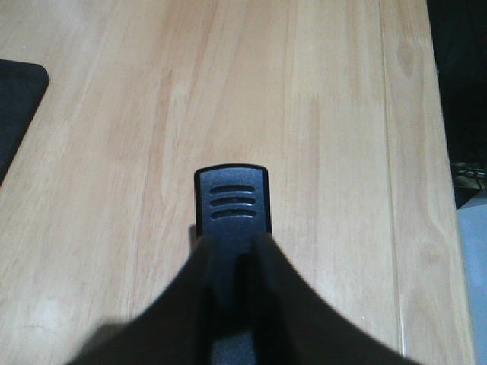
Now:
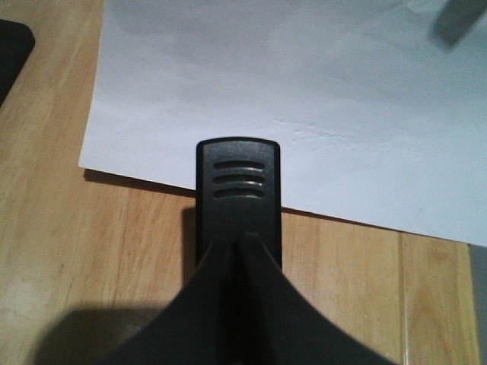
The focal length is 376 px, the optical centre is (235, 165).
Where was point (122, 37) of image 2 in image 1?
[129, 69]
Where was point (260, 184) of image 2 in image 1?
[251, 204]
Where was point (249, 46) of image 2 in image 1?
[245, 70]
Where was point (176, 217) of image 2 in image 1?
[184, 233]
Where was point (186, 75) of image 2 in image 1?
[188, 101]
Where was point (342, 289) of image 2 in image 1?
[341, 293]
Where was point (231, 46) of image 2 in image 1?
[228, 71]
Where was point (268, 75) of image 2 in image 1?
[264, 96]
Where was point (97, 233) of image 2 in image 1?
[113, 251]
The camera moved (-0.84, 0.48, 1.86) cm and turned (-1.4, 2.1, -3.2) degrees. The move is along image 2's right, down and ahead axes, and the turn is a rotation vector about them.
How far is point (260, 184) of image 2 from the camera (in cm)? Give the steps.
Match in image 1: (251, 204)
Lens distortion: small
Corrected for the turn = (251, 204) rotated by (1.4, -2.1, 3.2) degrees = (235, 195)
Parallax in x = 235 − 260 = -25 px
Pixels from centre = 235 − 235 = 0 px
Depth = (focal length × move right − pixels from centre × move ahead) ÷ parallax = (376 × (-0.84) − 0 × 1.86) ÷ (-25) = (-315.84 − 0) ÷ (-25) = -315.84 ÷ (-25) = 12.6 cm
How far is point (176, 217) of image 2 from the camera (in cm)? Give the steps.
Match in image 1: (184, 233)
Lens distortion: small
Corrected for the turn = (184, 233) rotated by (1.4, -2.1, 3.2) degrees = (167, 221)
Parallax in x = 167 − 176 = -9 px, too small to triangulate
Depth by eye ≈ 21.3 cm
